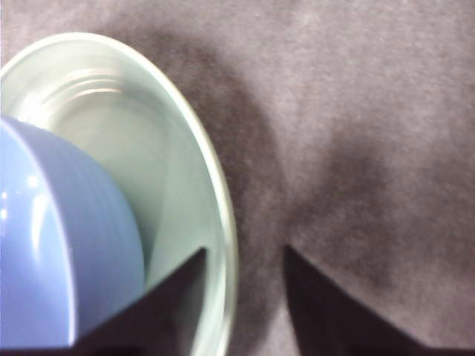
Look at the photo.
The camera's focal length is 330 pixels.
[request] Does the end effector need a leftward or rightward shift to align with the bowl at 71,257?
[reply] Left
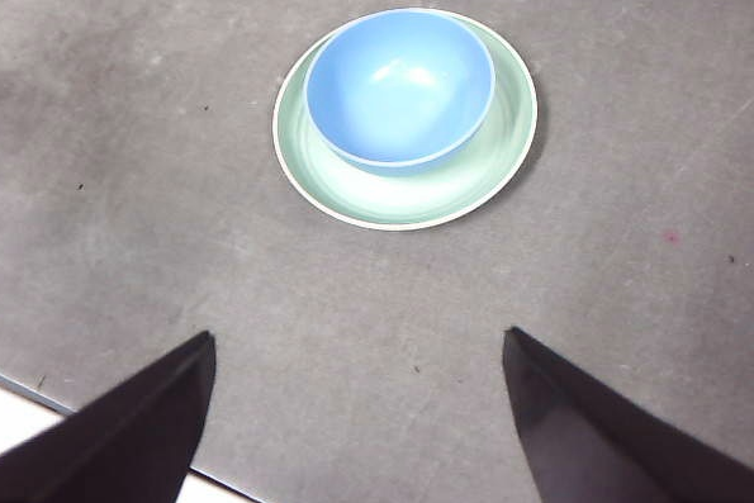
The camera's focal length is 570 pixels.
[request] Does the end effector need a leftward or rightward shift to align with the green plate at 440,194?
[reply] Right
